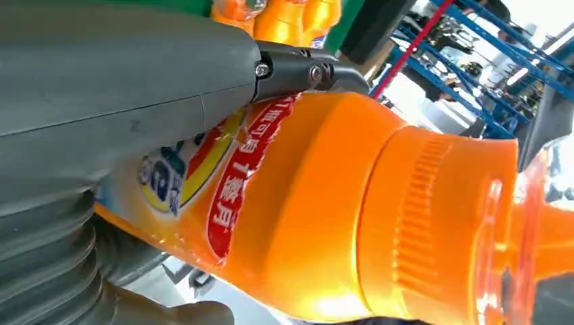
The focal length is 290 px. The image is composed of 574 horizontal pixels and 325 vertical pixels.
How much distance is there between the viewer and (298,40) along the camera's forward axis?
423 millimetres

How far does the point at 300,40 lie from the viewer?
427 millimetres

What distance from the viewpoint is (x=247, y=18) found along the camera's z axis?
1.076 ft
